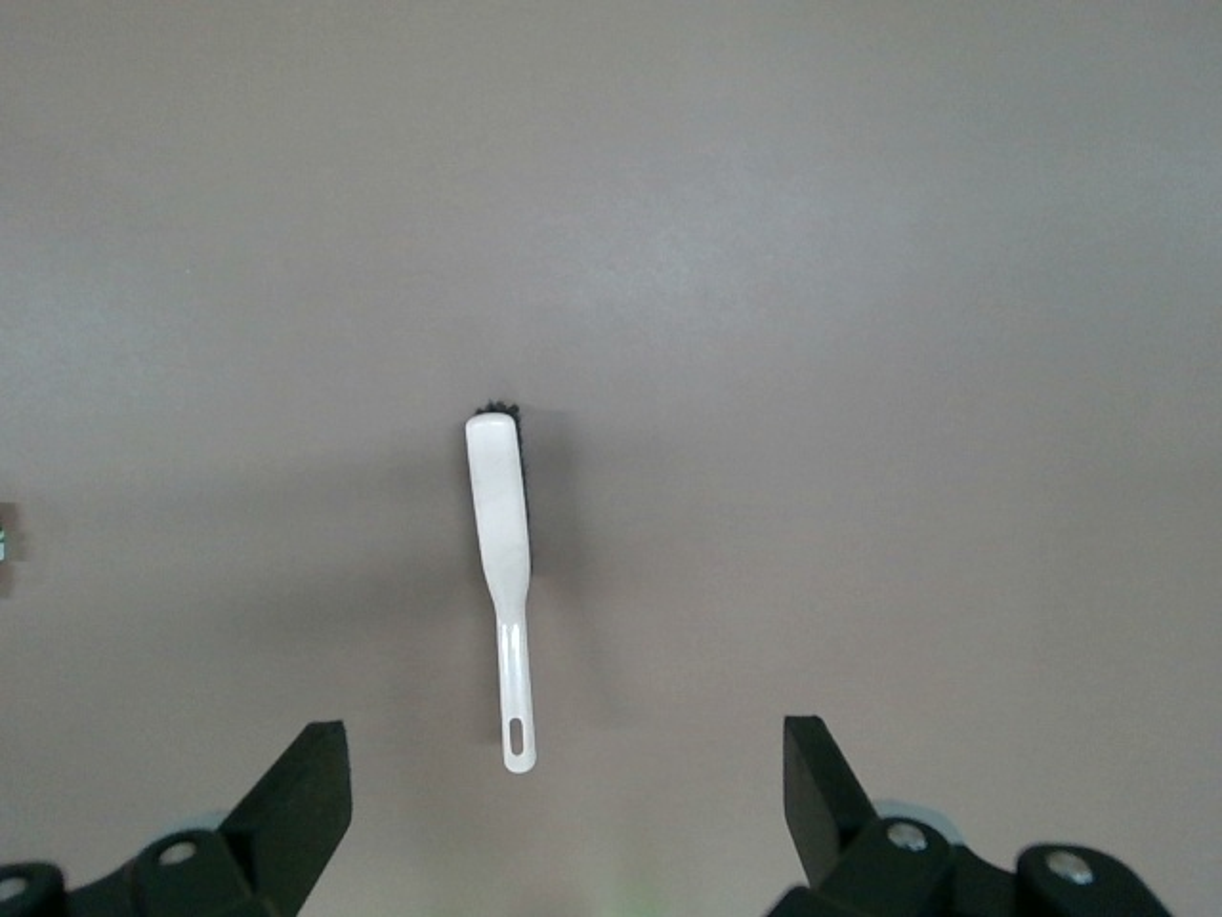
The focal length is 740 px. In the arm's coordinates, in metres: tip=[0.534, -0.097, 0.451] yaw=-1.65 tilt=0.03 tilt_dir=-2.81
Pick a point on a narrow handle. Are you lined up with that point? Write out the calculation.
Narrow handle: at (510, 635)
Spot straight below the gripper: (590, 455)
Offset right in the image: about -0.067 m
Offset up in the image: about -0.142 m
Image right, in the arm's axes = (cos(yaw), sin(yaw)) = (cos(-1.65), sin(-1.65)) = (-0.079, -0.997)
Image up, in the arm's axes = (-sin(yaw), cos(yaw)) = (0.997, -0.079)
Move = offset right * image right + offset up * image up = -0.067 * (-0.079, -0.997) + (-0.142) * (0.997, -0.079) = (-0.136, 0.078) m
New position = tip + move = (0.534, -0.097) + (-0.136, 0.078) = (0.398, -0.019) m
Length of the move = sqrt((-0.136)^2 + 0.078^2) = 0.157 m
Lined up (within 0.02 m)? 0.157 >= 0.02, so no
